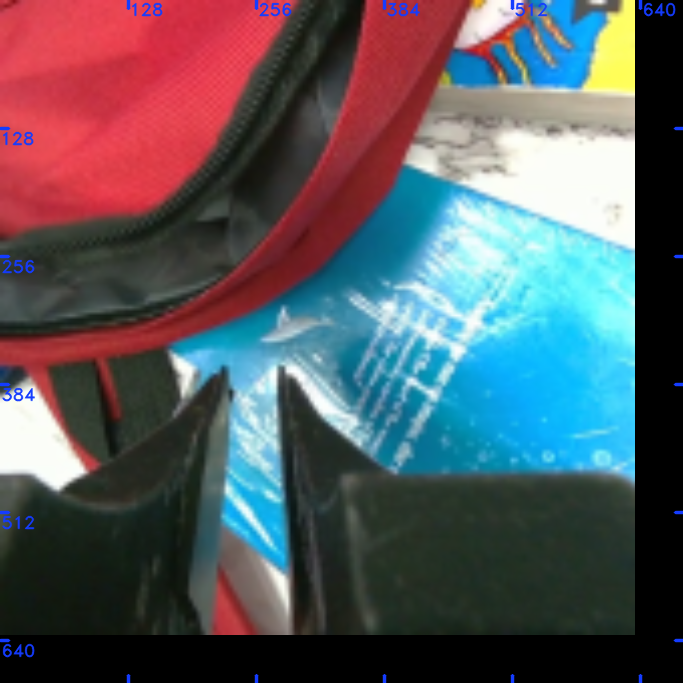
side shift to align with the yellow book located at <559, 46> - 8.9 centimetres right
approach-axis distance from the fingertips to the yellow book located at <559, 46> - 7.3 centimetres
